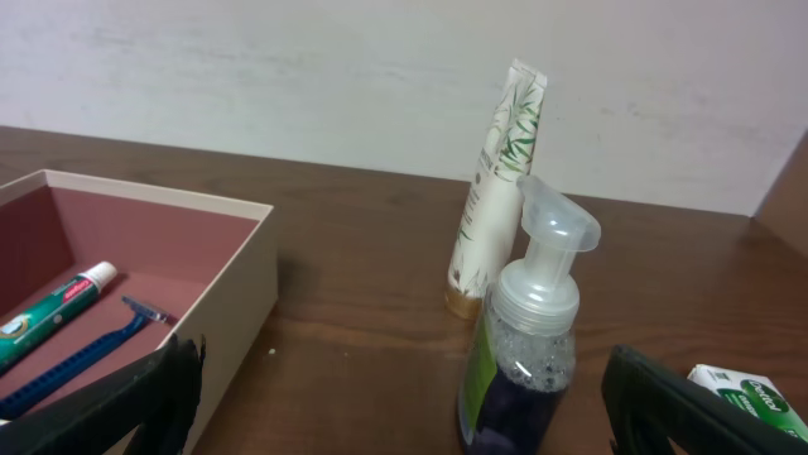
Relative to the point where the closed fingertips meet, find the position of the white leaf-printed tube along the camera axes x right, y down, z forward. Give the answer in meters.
(0.065, -0.020, 0.224)
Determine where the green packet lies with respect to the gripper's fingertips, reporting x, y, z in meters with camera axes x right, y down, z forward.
(0.243, 0.080, 0.189)
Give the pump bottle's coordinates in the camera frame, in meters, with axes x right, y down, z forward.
(0.056, 0.066, 0.191)
